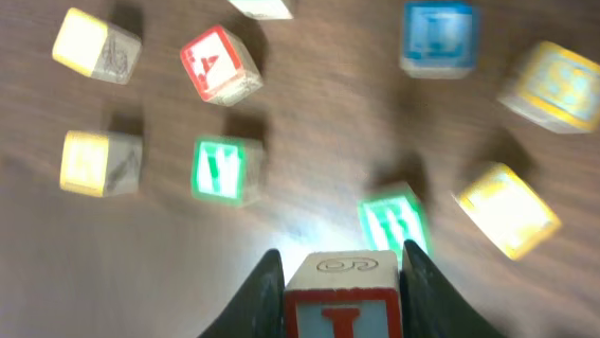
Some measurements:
Q1. To get the yellow-lettered cube at (500, 202) more centred, should the arm rotate the camera a bit left?
A. no B. yes
A1. A. no

Q2. Which side of the yellow-lettered cube at (500, 202), right or left from the camera's view, is farther from the green-faced block at (392, 214) for a hand to reach in?
A. right B. left
A2. A. right

Q3. Counting pixel columns from the left edge, does the green-faced block at (392, 214) come before the middle column?
A. yes B. no
A3. B. no

